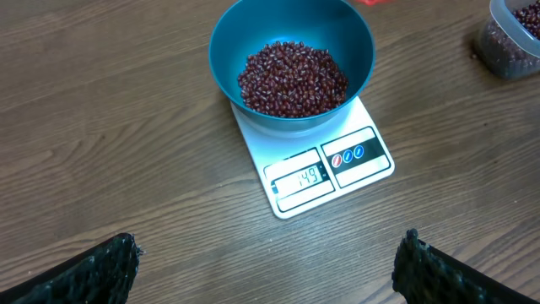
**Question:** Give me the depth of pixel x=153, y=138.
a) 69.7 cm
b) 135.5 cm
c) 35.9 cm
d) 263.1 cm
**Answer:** c

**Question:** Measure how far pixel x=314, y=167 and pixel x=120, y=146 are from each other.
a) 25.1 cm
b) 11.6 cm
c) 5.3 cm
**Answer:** a

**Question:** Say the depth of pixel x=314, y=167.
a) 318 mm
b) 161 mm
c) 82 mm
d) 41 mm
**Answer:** a

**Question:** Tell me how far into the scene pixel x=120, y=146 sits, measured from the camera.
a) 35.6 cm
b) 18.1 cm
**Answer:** a

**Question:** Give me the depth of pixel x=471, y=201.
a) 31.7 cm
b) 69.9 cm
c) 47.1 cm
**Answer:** a

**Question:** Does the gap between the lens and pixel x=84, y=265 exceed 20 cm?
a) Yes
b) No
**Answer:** b

